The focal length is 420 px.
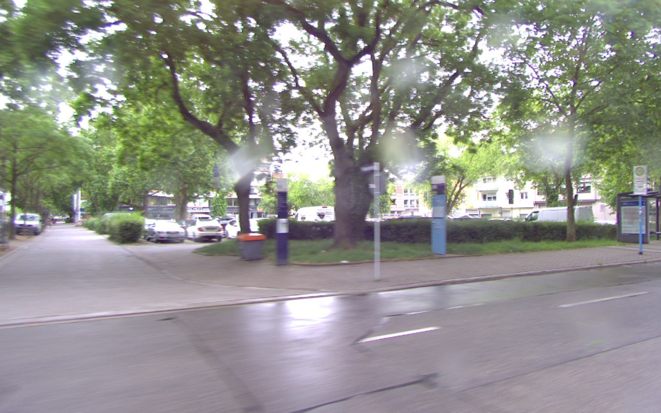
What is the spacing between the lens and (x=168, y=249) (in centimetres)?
1893

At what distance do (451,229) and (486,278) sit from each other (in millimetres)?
8357

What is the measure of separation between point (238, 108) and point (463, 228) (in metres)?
11.1

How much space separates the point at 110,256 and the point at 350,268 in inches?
385

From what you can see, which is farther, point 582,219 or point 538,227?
point 582,219

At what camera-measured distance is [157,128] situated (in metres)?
25.8

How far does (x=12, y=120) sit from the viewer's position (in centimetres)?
2471

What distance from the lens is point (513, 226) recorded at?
2139cm

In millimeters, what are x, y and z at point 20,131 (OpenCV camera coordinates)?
(-17777, -4146, 24404)

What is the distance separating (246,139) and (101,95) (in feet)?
22.5

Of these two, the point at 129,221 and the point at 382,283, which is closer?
the point at 382,283

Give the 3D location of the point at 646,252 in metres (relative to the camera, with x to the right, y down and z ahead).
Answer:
(12.14, 1.71, 16.20)

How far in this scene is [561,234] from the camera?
23947 millimetres

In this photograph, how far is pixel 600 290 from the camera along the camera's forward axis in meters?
8.68

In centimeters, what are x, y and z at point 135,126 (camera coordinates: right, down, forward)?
(-1145, -449, 2500)

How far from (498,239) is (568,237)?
22.8 feet

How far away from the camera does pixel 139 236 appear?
92.7ft

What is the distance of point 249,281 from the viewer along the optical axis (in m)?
9.82

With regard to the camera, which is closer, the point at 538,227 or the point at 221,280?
the point at 221,280

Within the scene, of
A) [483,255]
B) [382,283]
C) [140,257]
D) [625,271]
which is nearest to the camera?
[382,283]

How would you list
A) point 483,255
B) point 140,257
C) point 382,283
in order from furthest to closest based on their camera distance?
1. point 140,257
2. point 483,255
3. point 382,283

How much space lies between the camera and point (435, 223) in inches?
616

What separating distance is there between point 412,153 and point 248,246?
8.53m
